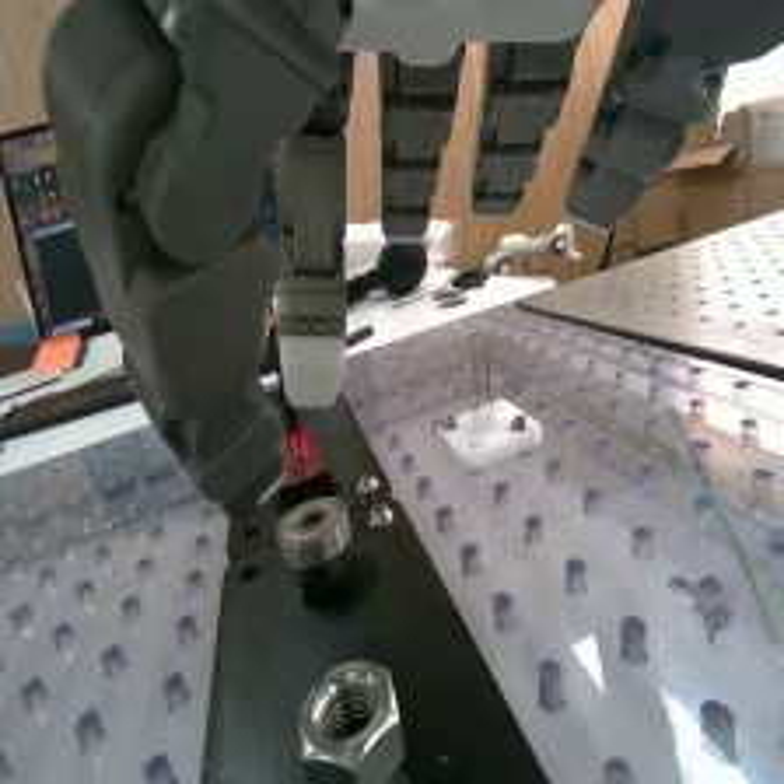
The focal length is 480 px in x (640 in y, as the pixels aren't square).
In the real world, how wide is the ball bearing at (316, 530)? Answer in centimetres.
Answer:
Around 2.3 centimetres, I'd say.
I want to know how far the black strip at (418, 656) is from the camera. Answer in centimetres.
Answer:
I'd say 12.3 centimetres.
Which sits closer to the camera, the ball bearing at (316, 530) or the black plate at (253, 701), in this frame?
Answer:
The black plate.
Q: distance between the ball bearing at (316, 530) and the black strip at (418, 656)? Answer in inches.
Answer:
My estimate is 1.8 inches.
